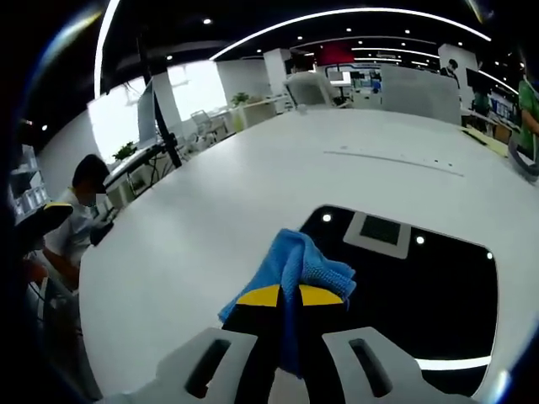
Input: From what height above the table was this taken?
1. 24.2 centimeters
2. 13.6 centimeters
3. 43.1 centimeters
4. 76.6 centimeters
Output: 2. 13.6 centimeters
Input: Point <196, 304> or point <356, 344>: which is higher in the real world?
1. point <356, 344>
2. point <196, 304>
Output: 1. point <356, 344>
